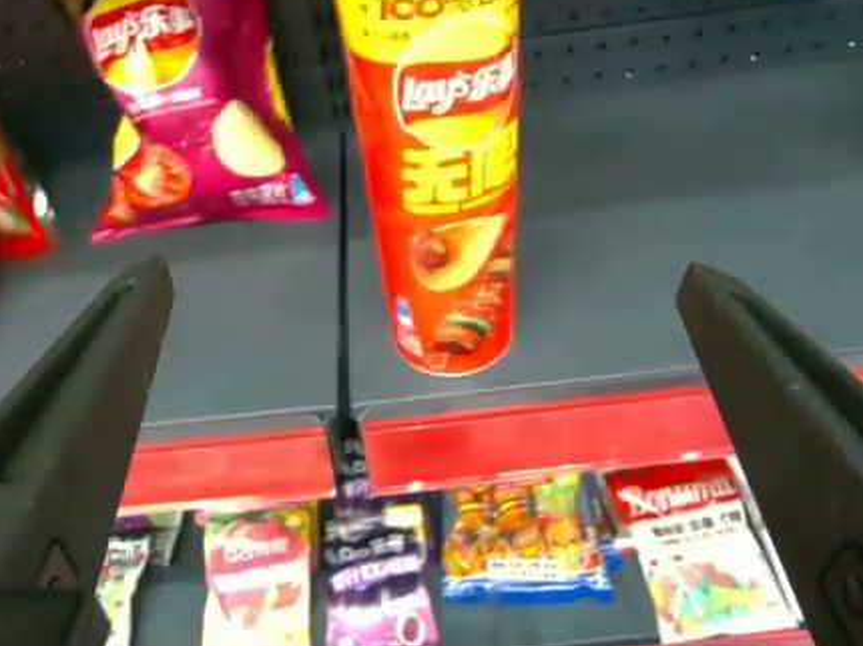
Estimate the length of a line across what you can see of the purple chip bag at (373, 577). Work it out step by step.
Real span ≈ 9.7 cm
Edges: (326, 581), (420, 575)
Apparent span = √((420 − 326)² + (581 − 575)²) = 94 px
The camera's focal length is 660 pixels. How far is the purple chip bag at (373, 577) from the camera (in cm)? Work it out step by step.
Depth = focal length × real span / apparent span = 660 × 9.7 / 94 = 68.1 cm
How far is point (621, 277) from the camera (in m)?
0.379
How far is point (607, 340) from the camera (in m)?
0.349
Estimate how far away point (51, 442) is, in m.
0.082
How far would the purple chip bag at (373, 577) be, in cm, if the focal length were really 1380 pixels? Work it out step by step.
Depth = focal length × real span / apparent span = 1380 × 9.7 / 94 = 142.4 cm
